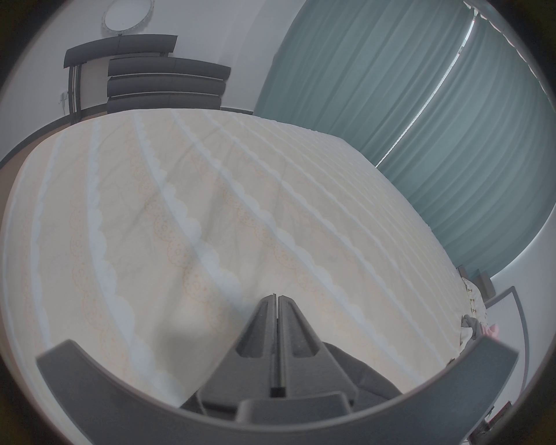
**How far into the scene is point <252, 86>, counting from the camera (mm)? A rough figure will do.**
Roughly 1433 mm.

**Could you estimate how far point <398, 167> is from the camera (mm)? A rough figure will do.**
Depth: 997 mm.

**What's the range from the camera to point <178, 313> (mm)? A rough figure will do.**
Estimated at 80 mm.

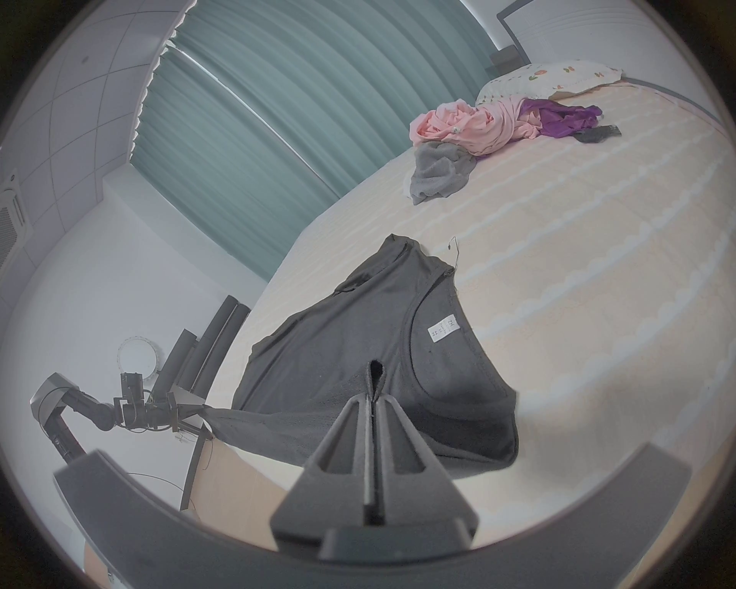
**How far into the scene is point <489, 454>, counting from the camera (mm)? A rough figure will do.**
Roughly 101 mm.

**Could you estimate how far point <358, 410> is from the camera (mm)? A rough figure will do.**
Depth: 74 mm.

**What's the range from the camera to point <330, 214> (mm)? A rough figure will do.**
Estimated at 1126 mm.

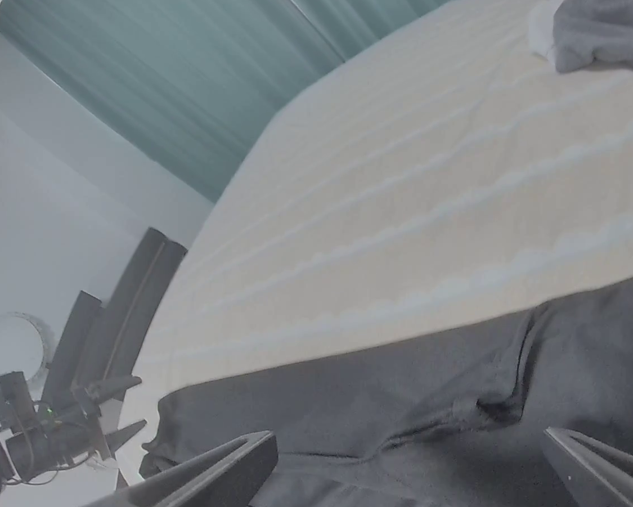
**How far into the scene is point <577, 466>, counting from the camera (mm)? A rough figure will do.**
Roughly 43 mm.

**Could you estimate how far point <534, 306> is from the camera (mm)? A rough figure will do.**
Depth: 122 mm.

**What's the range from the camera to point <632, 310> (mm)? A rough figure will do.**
Estimated at 78 mm.

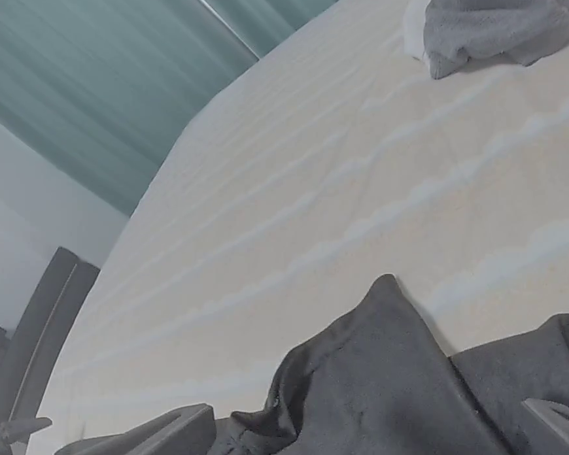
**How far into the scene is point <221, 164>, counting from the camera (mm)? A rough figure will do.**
Roughly 601 mm.

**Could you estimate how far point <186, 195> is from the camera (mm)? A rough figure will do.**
Depth: 652 mm.

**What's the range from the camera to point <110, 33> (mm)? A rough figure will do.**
Estimated at 1523 mm.

